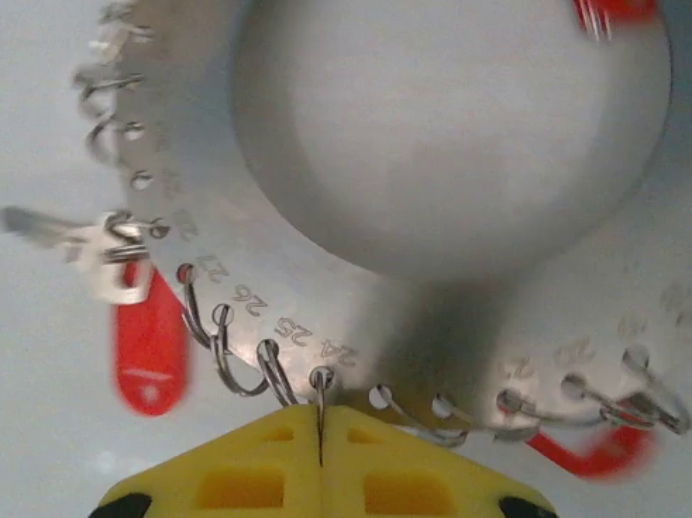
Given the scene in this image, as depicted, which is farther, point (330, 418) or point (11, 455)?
point (11, 455)

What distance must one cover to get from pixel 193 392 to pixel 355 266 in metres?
0.06

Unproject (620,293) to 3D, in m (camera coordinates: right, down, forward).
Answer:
(0.057, 0.007, 0.119)

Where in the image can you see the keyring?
(195, 180)

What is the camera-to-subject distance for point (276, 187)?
13.7 cm

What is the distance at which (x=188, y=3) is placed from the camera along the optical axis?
0.13m

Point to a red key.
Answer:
(150,344)

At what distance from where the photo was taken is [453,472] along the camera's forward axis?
7.1 cm

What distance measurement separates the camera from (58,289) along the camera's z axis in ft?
0.52

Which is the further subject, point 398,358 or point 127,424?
point 127,424

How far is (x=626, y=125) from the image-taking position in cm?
12.8

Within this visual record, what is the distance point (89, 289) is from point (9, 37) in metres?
0.07

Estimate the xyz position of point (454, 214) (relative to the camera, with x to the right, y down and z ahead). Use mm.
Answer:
(26, -11, 137)

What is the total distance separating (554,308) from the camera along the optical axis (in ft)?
0.40

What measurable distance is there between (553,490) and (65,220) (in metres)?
0.15

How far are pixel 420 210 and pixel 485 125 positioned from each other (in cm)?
2.5

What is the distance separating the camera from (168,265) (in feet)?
0.42

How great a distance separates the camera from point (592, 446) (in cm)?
13.8
